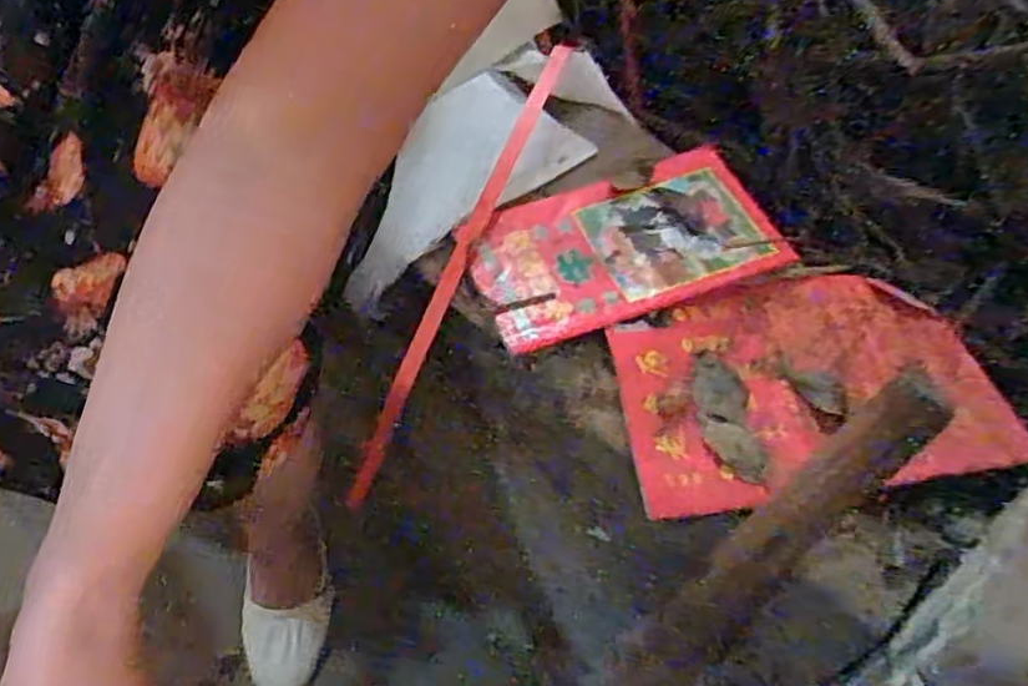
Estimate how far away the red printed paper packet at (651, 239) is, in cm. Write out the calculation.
Opposite edges: (481, 294), (755, 203)
True size ≈ 16.5 cm
Apparent size = √((755 - 481)² + (294 - 203)²) = 289 px
Focal length ≈ 780 px
Distance = focal length × true size / apparent size = 780 × 16.5 / 289 = 44.5 cm
